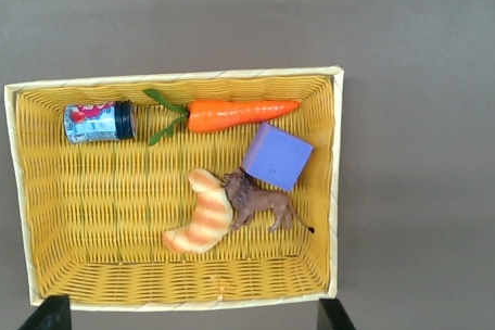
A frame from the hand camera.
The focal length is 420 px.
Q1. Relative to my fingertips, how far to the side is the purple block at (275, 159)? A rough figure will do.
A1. Right by 7 cm.

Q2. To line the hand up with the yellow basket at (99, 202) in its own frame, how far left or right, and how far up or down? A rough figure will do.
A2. Left by 16 cm, then down by 5 cm.

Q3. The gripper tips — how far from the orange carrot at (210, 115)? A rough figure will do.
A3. About 36 cm.

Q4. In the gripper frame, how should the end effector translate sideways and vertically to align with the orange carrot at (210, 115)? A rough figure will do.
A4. Left by 1 cm, then up by 7 cm.

